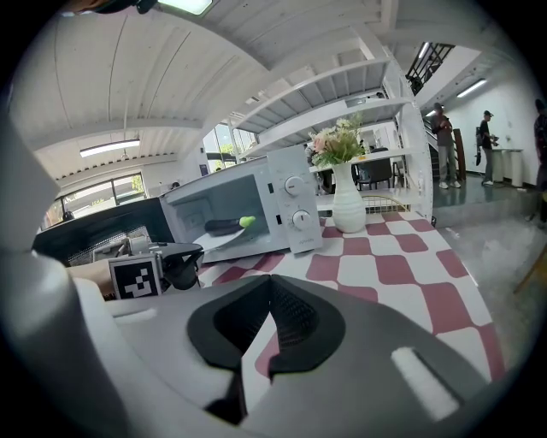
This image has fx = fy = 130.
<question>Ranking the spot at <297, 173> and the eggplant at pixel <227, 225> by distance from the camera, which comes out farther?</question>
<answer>eggplant at pixel <227, 225></answer>
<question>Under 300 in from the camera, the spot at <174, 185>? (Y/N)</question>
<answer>Y</answer>
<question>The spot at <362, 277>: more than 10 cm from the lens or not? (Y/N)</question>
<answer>Y</answer>
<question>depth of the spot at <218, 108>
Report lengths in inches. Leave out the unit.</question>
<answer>80.6</answer>
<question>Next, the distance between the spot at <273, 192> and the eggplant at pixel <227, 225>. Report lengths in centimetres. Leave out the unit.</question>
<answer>13.5</answer>
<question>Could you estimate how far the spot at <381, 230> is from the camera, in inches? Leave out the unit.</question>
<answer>11.8</answer>
